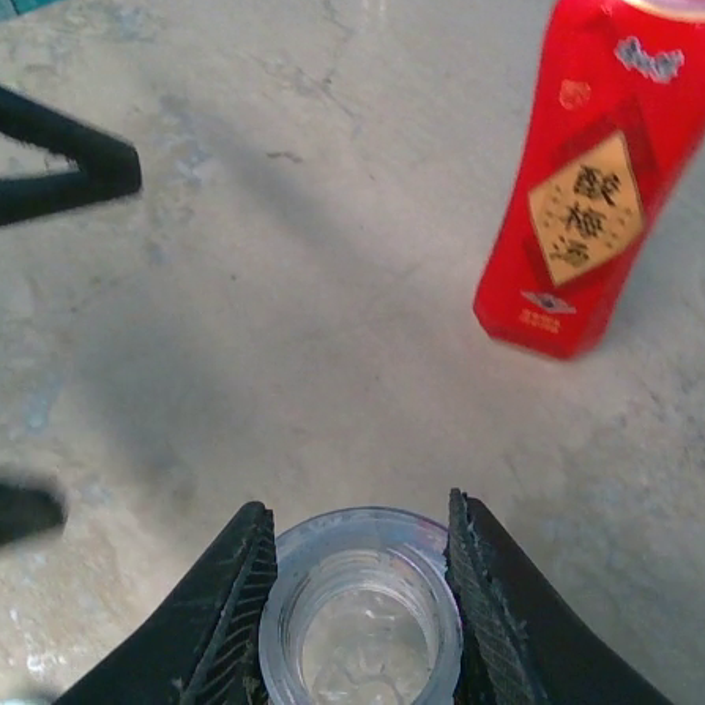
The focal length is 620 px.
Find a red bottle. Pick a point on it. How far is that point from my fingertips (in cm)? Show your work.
Where the fingertips would meet: at (363, 533), depth ~ 9.6 cm
Red bottle: at (656, 33), depth ~ 16.2 cm
Ahead = object depth - fingertip depth = 16.2 - 9.6 = 6.6 cm
Right of the fingertips ~ 7.9 cm
Down from the fingertips ~ -10.9 cm
Straight-line distance = sqrt(ahead**2 + right**2 + down**2) = sqrt(6.6**2 + 7.9**2 + (-10.9)**2) = 15.0 cm
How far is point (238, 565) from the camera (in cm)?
7.1
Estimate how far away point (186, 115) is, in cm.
40.0
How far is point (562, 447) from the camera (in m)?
0.275
